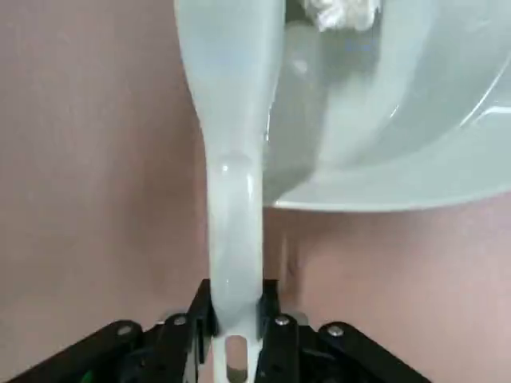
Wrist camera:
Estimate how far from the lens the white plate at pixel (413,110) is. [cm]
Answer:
Depth: 16.8 cm.
